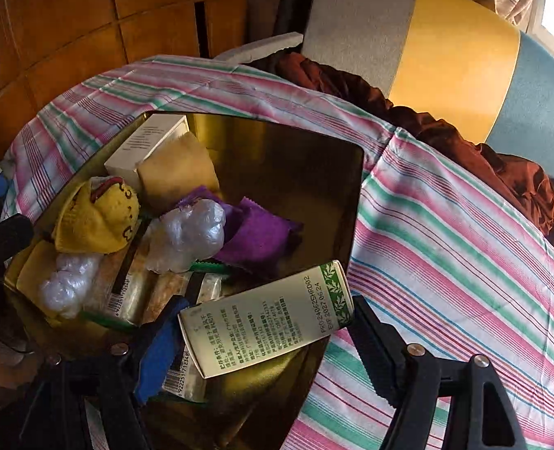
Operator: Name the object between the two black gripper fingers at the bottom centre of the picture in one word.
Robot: box
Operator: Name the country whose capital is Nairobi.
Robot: Kenya
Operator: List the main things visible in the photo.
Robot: bin, boxes, plastic bags, purple item, yellow item, tablecloth, gripper
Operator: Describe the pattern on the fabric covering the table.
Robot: It has pink, green and white stripes with thin darker lines.
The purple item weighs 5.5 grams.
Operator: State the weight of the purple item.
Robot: 5.5 grams
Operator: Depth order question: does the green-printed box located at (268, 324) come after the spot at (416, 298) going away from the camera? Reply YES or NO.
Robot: NO.
